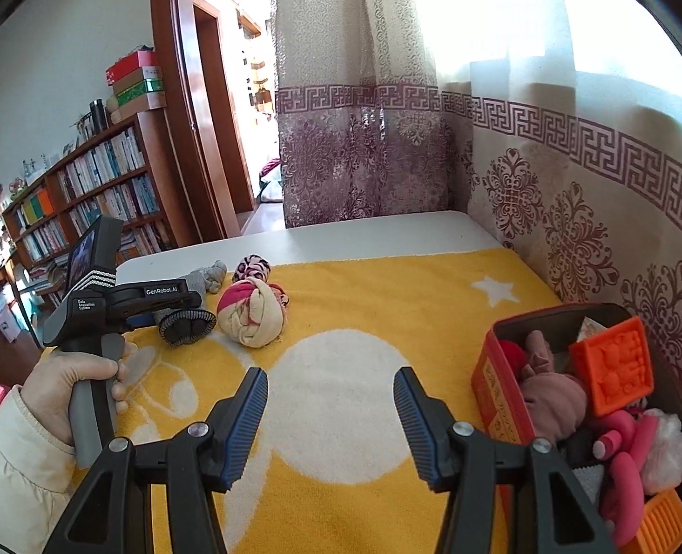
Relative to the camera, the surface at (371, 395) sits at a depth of 22 cm.
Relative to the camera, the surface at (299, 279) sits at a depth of 38 cm.
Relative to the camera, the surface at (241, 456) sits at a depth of 7 cm.
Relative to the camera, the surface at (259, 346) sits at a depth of 27 cm.
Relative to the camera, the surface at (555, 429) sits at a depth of 12 cm.
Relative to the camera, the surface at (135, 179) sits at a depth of 108 cm.
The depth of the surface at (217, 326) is 31 cm.
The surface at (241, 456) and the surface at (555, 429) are 17 cm apart.
